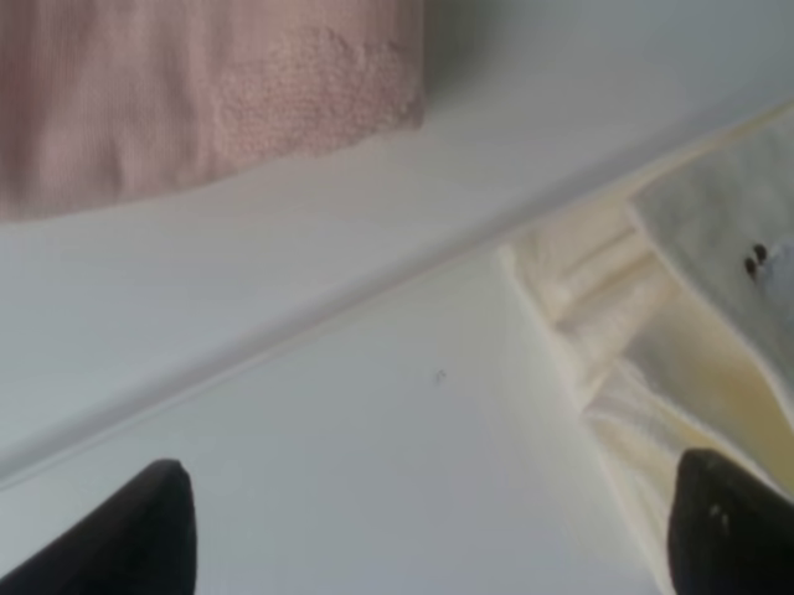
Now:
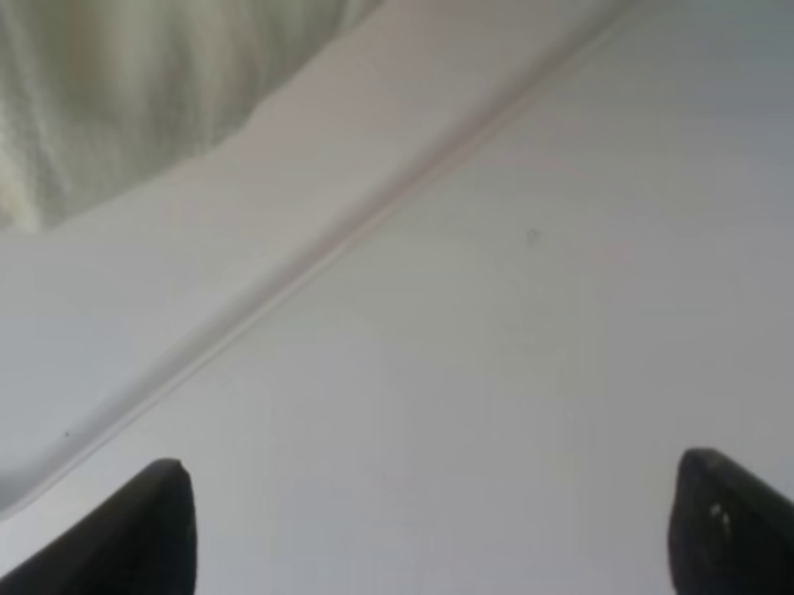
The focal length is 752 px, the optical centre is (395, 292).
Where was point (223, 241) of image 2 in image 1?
[137, 325]
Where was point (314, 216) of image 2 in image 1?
[234, 318]
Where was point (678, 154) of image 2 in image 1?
[570, 329]
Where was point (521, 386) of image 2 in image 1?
[396, 516]
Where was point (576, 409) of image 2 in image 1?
[442, 547]
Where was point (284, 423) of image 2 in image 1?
hidden
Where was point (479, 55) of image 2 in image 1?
[417, 207]
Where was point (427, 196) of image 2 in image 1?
[345, 321]
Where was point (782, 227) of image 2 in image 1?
[646, 410]
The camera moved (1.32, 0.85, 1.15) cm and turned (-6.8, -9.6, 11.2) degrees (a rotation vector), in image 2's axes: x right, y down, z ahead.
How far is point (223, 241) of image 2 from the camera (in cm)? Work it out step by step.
In image 1: (137, 325)
Lens distortion: small
With the camera's turn undone = (137, 325) rotated by (6.8, 9.6, -11.2) degrees = (273, 272)
Shift in x = 273 − 223 = 50 px
Pixels from centre = 273 − 395 = -122 px
Depth = (focal length × move right − pixels from centre × move ahead) ÷ shift = (752 × 1.32 − (-122) × 1.15) ÷ 50 = (992.64 − (-140.3)) ÷ 50 = 1132.94 ÷ 50 = 22.7 cm
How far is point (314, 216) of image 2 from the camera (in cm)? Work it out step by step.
In image 1: (234, 318)
Lens distortion: small
With the camera's turn undone = (234, 318) rotated by (6.8, 9.6, -11.2) degrees = (361, 247)
Shift in x = 361 − 314 = 47 px
Pixels from centre = 361 − 395 = -34 px
Depth = (focal length × move right − pixels from centre × move ahead) ÷ shift = (752 × 1.32 − (-34) × 1.15) ÷ 47 = (992.64 − (-39.1)) ÷ 47 = 1031.74 ÷ 47 = 22.0 cm
